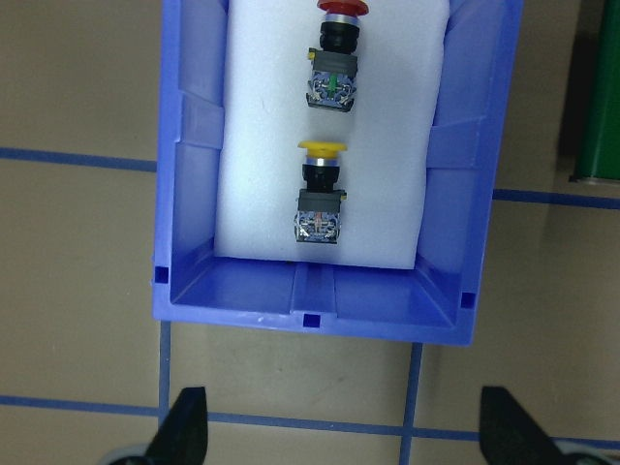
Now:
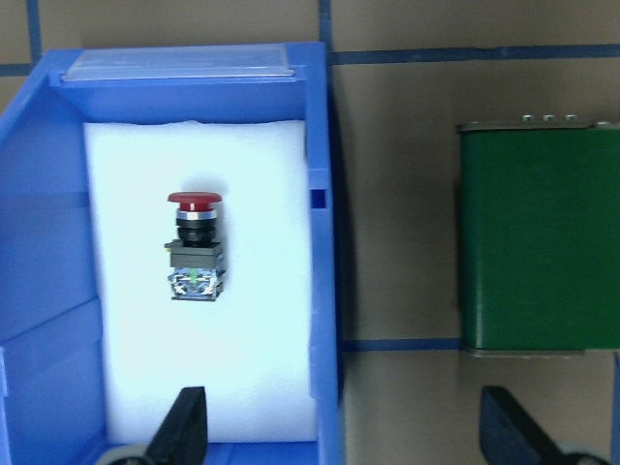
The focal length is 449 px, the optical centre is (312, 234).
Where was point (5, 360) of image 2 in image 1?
[182, 105]
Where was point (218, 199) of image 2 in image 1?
[364, 10]
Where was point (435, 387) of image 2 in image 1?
[522, 238]
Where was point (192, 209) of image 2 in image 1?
[342, 12]
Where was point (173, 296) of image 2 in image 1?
[310, 103]
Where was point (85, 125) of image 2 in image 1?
out of view
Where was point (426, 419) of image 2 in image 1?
[509, 269]
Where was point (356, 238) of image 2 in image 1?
hidden
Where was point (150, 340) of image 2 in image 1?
[269, 156]
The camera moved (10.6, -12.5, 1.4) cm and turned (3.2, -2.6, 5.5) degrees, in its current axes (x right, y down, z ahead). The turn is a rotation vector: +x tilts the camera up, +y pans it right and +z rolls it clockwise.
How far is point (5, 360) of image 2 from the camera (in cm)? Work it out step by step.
In image 1: (182, 105)
Lens distortion: small
With the camera's turn undone = (182, 105) rotated by (-3.2, 2.6, -5.5) degrees = (195, 145)
Shift in y = 145 - 360 = -215 px
Pixels from centre = 145 - 234 = -89 px
Depth = (focal length * move down - pixels from centre * move ahead) / shift = (449 * (-12.5) - (-89) * 1.4) / (-215) = (-5612.5 - (-124.6)) / (-215) = -5487.9 / (-215) = 25.5 cm
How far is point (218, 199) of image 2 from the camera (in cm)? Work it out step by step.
In image 1: (364, 10)
Lens distortion: small
With the camera's turn undone = (364, 10) rotated by (-3.2, 2.6, -5.5) degrees = (363, 35)
Shift in y = 35 - 199 = -164 px
Pixels from centre = 35 - 234 = -199 px
Depth = (focal length * move down - pixels from centre * move ahead) / shift = (449 * (-12.5) - (-199) * 1.4) / (-164) = (-5612.5 - (-278.6)) / (-164) = -5333.9 / (-164) = 32.5 cm
